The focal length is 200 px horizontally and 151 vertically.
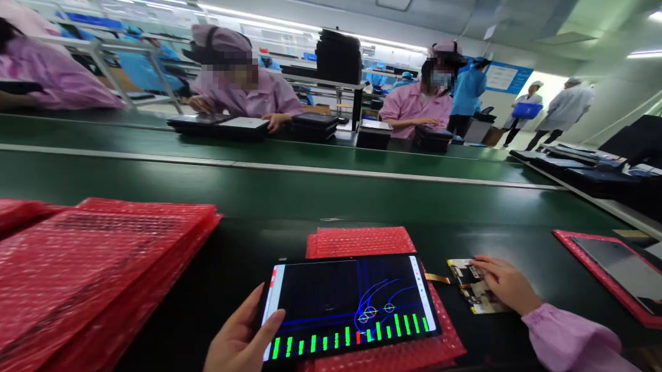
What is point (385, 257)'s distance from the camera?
0.324m

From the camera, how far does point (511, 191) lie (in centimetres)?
76.0

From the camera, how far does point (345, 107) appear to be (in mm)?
4115

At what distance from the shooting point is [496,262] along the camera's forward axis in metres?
0.314

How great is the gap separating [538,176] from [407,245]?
3.572 ft

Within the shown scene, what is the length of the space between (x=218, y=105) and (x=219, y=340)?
1534 millimetres

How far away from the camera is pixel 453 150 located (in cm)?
344.7

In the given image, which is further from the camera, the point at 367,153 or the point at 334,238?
the point at 367,153

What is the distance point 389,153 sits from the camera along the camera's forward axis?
3.398 feet

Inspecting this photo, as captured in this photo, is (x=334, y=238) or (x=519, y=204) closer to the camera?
(x=334, y=238)

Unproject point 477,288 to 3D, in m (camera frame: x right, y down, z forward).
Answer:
(0.268, 0.254, 0.297)

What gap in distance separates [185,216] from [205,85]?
1.009 meters

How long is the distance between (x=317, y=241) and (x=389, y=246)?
143mm

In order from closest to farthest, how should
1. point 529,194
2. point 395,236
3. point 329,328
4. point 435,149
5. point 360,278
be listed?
point 329,328 < point 360,278 < point 395,236 < point 529,194 < point 435,149

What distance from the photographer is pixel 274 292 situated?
11.65 inches

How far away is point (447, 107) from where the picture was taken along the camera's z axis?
4.254ft

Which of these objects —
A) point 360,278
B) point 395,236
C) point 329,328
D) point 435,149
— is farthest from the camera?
point 435,149

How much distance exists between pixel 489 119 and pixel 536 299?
4980 millimetres

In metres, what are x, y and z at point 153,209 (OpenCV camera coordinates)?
(-0.300, 0.060, 0.450)

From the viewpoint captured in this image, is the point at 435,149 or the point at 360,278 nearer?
the point at 360,278

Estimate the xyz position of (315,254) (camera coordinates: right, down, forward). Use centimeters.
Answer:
(-2.6, 16.6, 37.8)

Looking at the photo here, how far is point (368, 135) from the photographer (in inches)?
40.78

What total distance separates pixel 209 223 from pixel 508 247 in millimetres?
1345
